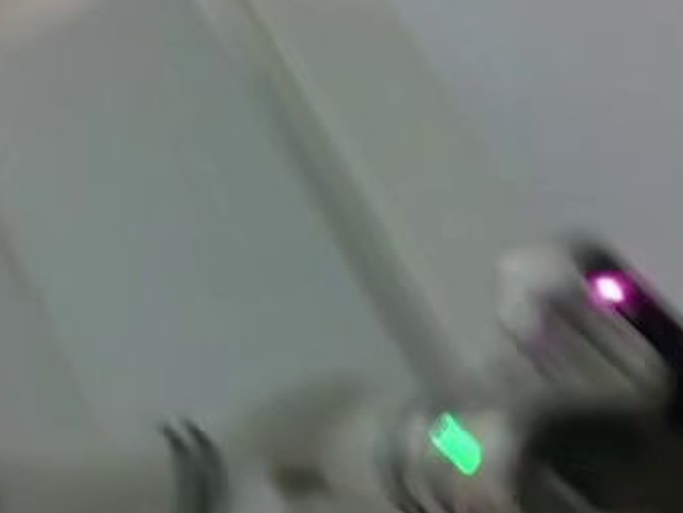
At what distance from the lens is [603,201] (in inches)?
38.74

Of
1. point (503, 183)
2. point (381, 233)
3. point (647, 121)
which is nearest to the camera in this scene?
point (647, 121)

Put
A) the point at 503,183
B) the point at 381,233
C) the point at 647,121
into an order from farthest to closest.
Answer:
the point at 381,233 > the point at 503,183 > the point at 647,121

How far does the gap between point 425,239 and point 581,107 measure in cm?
38.1

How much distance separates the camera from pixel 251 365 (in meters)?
1.43

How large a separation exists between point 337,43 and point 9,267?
19.60 inches

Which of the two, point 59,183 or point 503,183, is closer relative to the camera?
point 503,183

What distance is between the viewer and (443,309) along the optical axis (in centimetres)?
134.8

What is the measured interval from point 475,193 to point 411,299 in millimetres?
296

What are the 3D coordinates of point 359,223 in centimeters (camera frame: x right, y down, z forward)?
(2.2, -4.0, 147.1)

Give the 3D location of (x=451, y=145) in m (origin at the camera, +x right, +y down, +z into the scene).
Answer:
(0.105, -0.106, 1.171)

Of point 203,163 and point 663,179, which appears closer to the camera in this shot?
point 663,179

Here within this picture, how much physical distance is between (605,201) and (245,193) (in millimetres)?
603

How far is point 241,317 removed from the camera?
1.45m

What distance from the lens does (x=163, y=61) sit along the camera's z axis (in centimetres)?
154.2

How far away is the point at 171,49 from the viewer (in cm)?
154.7

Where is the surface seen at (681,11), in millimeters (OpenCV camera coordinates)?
(220, -158, 810)

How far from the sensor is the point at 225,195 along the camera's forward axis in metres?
1.49

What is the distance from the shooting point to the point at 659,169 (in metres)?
0.90

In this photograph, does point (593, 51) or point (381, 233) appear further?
point (381, 233)

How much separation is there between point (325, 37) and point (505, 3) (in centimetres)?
36.3

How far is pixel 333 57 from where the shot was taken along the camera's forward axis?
4.337 ft

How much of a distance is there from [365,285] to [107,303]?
0.31m
